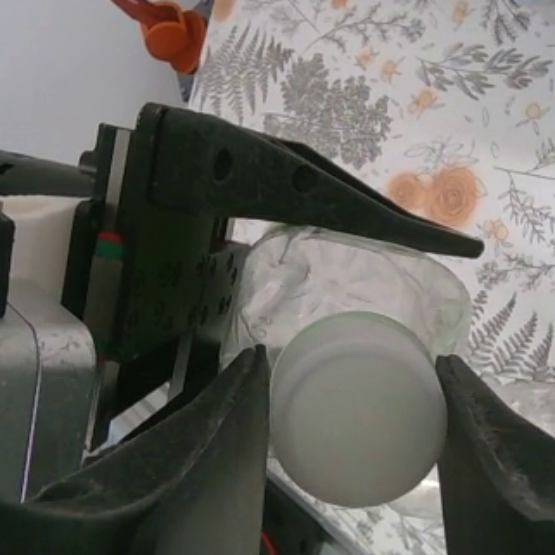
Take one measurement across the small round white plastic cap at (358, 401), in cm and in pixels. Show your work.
Physical size: about 3.8 cm
Edge pixels: (358, 312), (358, 505)
Apparent size = 505 - 312 = 193 px
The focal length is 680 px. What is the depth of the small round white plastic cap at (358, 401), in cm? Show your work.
Depth = focal length * physical size / apparent size = 680 * 3.8 / 193 = 13.4 cm
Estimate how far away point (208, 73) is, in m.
0.687
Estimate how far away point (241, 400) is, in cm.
11.1
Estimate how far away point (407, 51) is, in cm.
49.8
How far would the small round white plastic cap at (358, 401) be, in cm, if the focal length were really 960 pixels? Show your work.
Depth = focal length * physical size / apparent size = 960 * 3.8 / 193 = 18.9 cm
